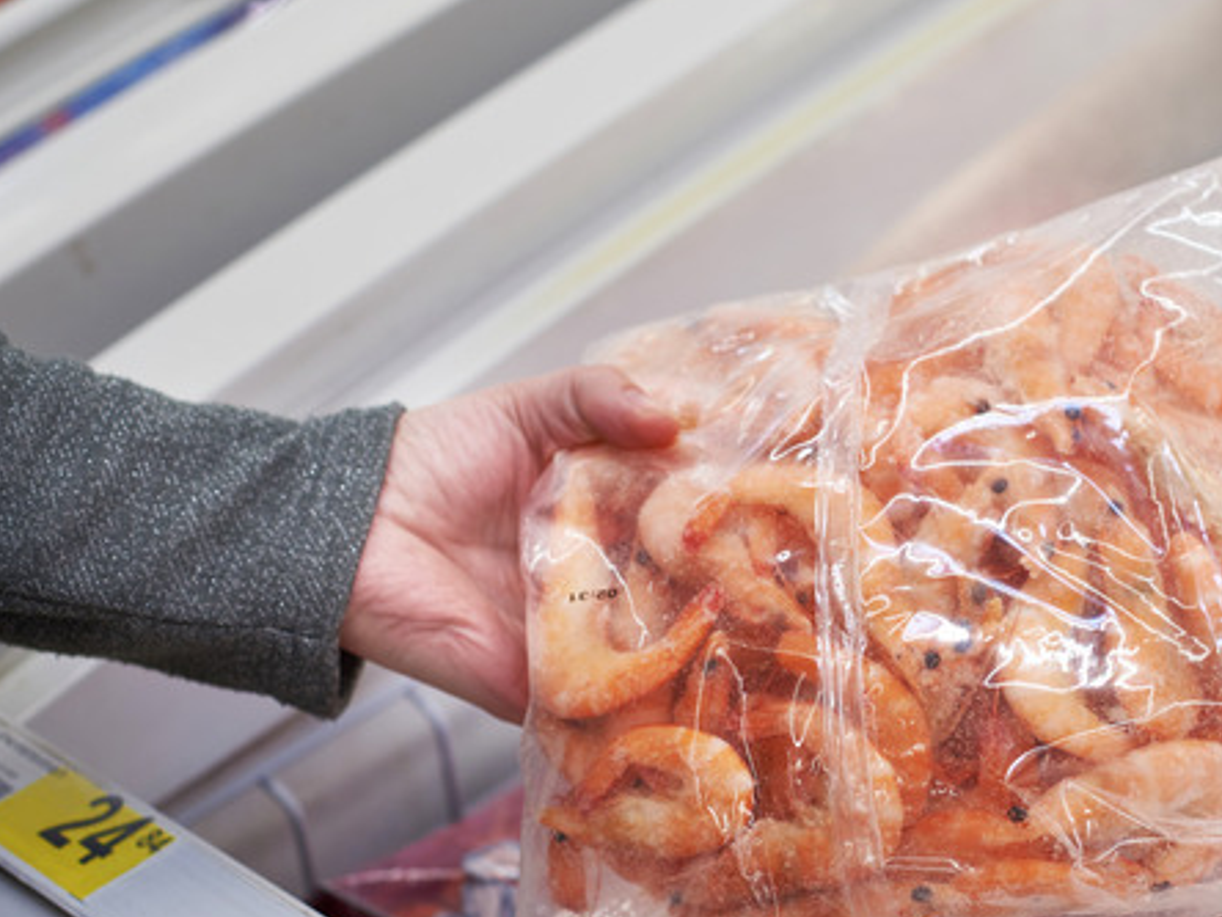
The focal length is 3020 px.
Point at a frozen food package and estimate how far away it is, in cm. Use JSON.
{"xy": [923, 629], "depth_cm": 92.5}
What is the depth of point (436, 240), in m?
1.204
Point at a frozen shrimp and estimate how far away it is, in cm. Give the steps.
Position in the image: (590, 623)
Opposite edges: (557, 516), (634, 700)
Span in the image = sqrt((634 - 557)**2 + (700 - 516)**2) = 199 px
Actual span ~ 6.3 cm
Depth = focal length * actual span / span in the image = 3020 * 6.3 / 199 = 95.6 cm
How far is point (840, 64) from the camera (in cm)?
129.7
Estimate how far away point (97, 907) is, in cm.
96.6
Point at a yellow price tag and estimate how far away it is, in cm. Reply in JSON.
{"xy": [72, 833], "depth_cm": 99.8}
